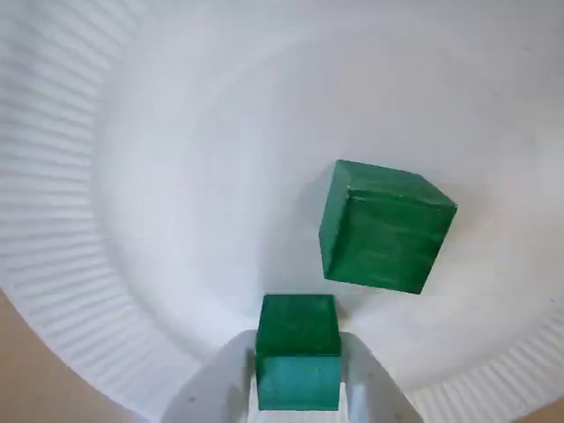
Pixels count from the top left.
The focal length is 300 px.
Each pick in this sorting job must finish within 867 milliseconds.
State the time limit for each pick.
867 milliseconds
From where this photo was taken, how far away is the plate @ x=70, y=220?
82 mm
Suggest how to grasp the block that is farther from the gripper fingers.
Turn the fingers to match two opposite flat sides.
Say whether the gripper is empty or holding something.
The gripper appears to have a block between its fingers.
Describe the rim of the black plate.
The plate is white, not black; its rim is ridged.
